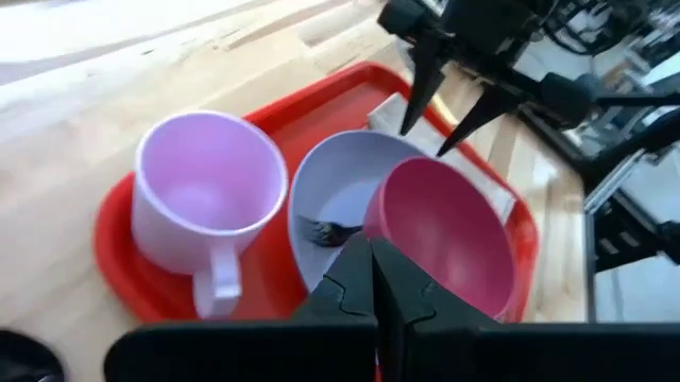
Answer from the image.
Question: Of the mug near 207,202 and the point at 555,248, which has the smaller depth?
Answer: mug near 207,202

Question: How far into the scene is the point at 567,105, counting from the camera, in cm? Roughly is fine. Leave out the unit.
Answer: 26

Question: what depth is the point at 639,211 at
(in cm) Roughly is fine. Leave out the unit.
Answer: 73

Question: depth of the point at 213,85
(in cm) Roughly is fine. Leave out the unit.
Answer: 36

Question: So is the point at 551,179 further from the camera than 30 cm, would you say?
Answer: yes

